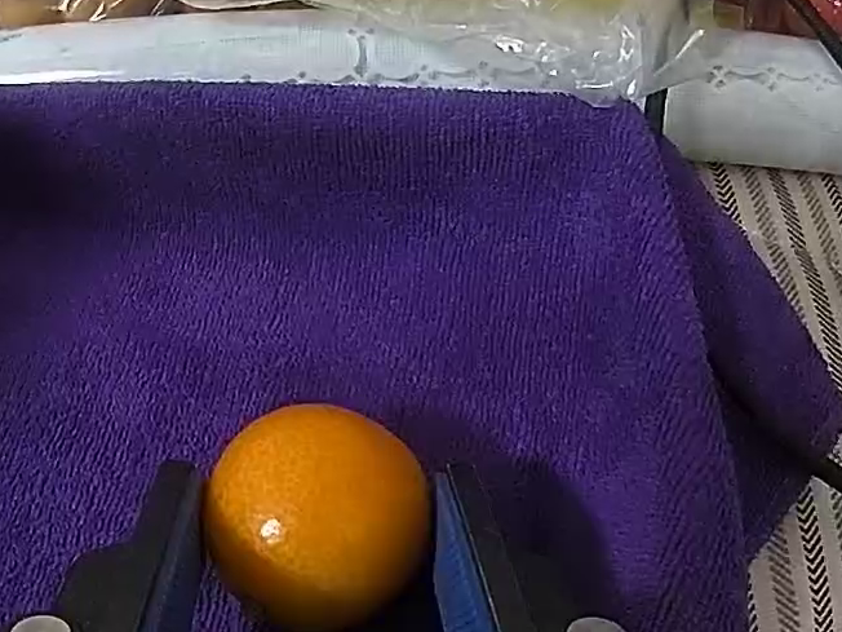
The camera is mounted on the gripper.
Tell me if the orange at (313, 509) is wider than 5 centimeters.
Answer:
no
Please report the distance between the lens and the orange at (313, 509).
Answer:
around 10.4 centimeters
